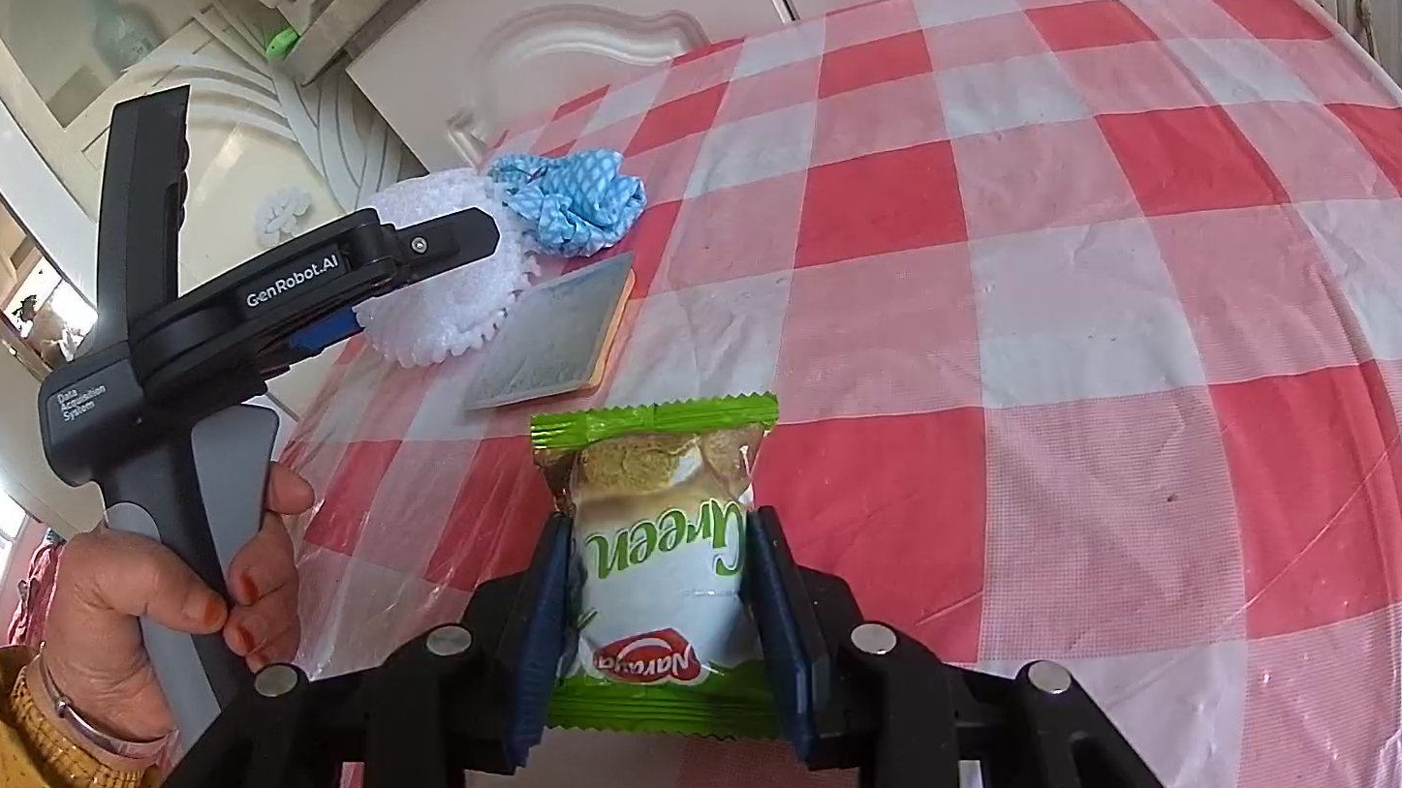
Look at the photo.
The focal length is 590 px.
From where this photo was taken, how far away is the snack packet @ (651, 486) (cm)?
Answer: 10.5 centimeters or so.
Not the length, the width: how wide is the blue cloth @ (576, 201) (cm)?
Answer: I'd say 5.7 centimeters.
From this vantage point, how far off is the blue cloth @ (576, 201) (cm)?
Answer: 23.3 centimeters.
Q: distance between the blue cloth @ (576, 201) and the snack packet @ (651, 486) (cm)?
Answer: 16.0 centimeters or so.
